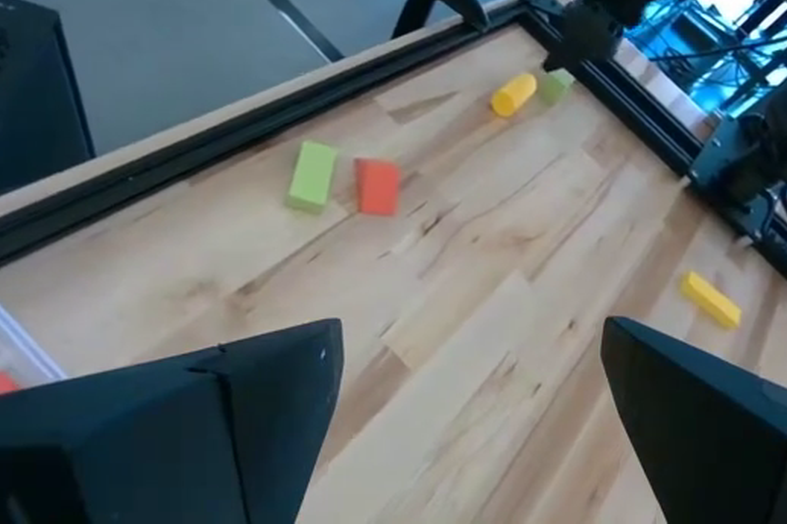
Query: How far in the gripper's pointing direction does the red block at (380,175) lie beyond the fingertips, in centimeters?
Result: Around 33 cm
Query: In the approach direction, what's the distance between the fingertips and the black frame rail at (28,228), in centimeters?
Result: Around 19 cm
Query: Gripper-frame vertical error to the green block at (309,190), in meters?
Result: Down 0.03 m
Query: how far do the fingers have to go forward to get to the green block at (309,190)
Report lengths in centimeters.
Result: Around 29 cm
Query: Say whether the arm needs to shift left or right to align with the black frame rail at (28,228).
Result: Left
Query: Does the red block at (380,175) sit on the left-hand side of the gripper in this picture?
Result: Yes
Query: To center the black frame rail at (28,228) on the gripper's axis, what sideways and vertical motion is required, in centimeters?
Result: Left 26 cm and down 3 cm
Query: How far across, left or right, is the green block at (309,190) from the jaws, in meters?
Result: Left 0.11 m
